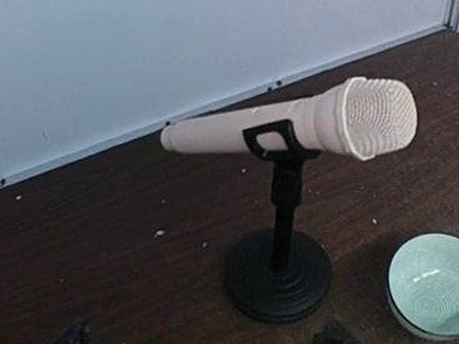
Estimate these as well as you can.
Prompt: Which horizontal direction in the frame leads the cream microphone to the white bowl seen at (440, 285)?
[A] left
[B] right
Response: [B] right

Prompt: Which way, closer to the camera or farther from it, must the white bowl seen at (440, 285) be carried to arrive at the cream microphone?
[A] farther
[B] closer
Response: [B] closer

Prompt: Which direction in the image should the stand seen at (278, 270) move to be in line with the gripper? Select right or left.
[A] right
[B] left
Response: [B] left

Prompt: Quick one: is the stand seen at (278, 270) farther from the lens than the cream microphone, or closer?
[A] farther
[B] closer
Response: [A] farther

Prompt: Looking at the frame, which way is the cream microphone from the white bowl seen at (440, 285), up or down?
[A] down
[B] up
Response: [B] up

